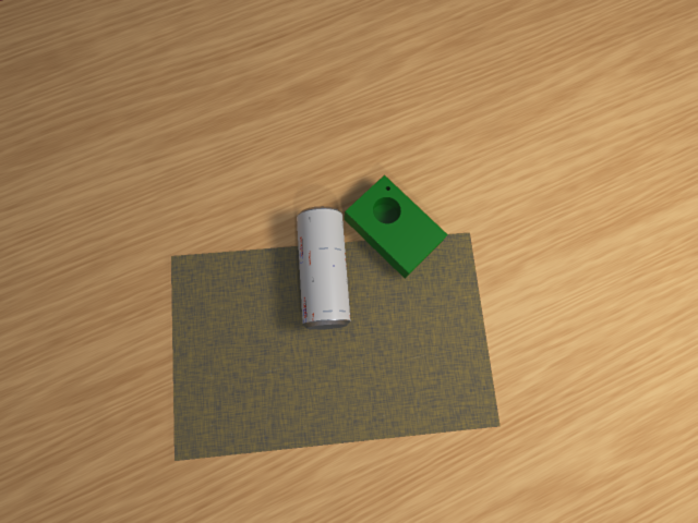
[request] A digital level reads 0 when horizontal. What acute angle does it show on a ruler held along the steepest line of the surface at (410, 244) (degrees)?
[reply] 0
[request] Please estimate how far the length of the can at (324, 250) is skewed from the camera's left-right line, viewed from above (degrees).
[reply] 86
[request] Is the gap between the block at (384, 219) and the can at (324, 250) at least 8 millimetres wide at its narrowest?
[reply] no
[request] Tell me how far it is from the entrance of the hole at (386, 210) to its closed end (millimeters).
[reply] 25
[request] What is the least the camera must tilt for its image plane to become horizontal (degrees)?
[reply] 14
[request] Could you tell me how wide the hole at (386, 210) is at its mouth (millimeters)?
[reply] 33
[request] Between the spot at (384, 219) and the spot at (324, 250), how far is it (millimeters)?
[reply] 101
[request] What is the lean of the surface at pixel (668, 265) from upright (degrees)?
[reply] 90
